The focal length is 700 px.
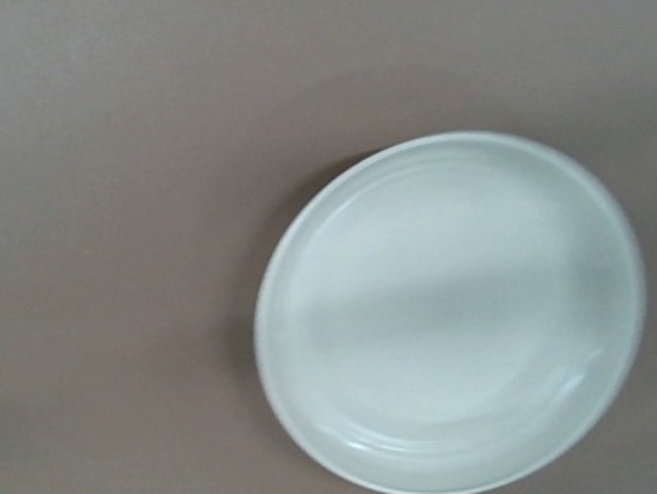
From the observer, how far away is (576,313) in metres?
0.392

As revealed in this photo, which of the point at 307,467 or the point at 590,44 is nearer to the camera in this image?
the point at 590,44

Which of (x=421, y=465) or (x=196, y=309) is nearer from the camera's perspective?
(x=196, y=309)

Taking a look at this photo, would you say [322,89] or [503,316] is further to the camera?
[503,316]

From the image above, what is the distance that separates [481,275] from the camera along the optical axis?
0.384 meters

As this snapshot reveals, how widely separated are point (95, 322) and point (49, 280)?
0.107 feet

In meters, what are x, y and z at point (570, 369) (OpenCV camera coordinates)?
(0.132, 0.068, 0.397)

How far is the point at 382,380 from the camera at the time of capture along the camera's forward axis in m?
0.390

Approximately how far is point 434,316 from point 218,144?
14.7 cm

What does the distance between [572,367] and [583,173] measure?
0.360 feet

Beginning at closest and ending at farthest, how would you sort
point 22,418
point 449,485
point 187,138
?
point 187,138
point 22,418
point 449,485

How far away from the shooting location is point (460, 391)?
399 millimetres

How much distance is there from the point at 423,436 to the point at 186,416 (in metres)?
0.135

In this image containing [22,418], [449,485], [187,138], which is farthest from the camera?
[449,485]

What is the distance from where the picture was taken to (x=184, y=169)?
35.3 cm

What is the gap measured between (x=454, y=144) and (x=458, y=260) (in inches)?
2.52

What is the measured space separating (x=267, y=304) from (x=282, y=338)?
1.02 inches

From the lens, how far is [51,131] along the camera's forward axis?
1.114ft

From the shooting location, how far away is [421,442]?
400mm

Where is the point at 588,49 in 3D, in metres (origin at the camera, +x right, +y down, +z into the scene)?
(0.129, -0.098, 0.368)

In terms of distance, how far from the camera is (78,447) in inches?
15.01

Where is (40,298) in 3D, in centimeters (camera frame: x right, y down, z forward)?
(-15.2, 2.7, 35.8)

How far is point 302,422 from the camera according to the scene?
37.7 cm
